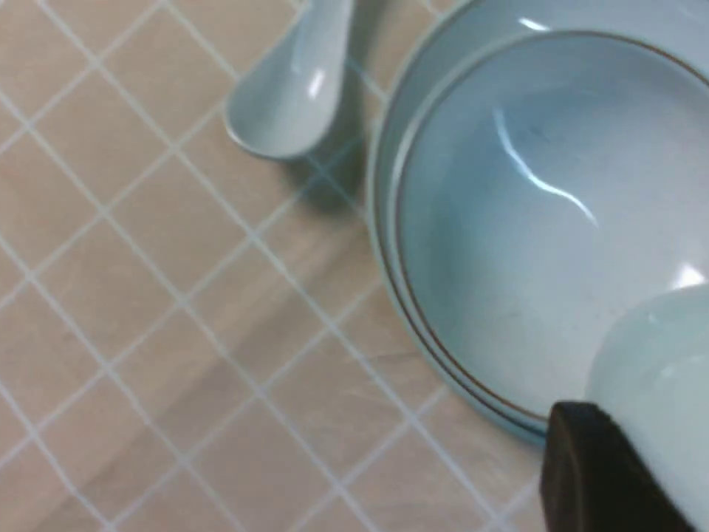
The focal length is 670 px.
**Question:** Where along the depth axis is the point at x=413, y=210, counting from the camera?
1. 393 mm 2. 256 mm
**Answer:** 2

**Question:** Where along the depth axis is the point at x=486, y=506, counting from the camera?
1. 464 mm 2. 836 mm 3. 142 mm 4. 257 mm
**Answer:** 4

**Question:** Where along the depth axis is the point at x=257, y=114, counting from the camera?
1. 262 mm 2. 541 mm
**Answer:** 1

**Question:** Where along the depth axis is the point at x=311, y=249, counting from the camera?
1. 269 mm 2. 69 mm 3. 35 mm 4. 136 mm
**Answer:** 1

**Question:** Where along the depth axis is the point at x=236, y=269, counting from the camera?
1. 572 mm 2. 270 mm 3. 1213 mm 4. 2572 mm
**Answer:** 2

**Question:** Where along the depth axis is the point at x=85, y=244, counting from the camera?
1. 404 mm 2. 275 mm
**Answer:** 2

